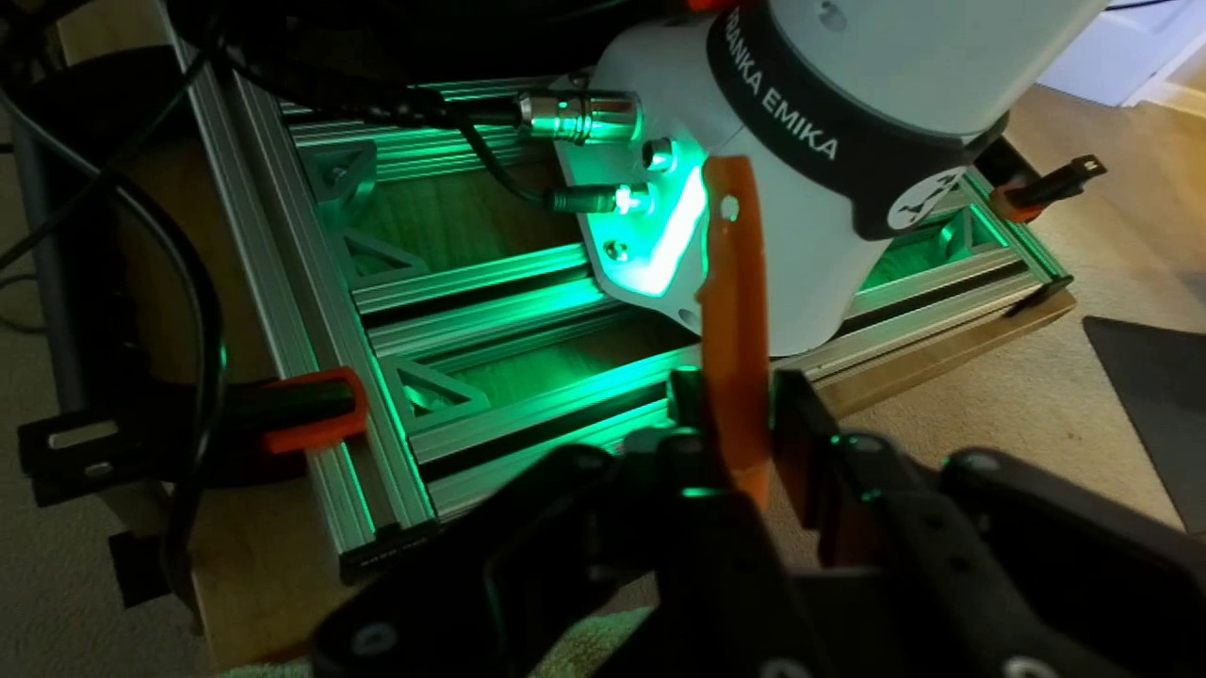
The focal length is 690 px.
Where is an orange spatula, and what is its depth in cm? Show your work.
Position in the image: (735, 282)
Edge pixels: (702, 334), (767, 332)
Span in pixels = √((767 − 702)² + (334 − 332)²) = 65 px
True span ≈ 1.5 cm
Depth = focal length × true span / span in pixels = 690 × 1.5 / 65 = 15.9 cm
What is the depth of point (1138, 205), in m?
2.19
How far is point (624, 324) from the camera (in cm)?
39.3
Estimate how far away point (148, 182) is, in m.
0.35
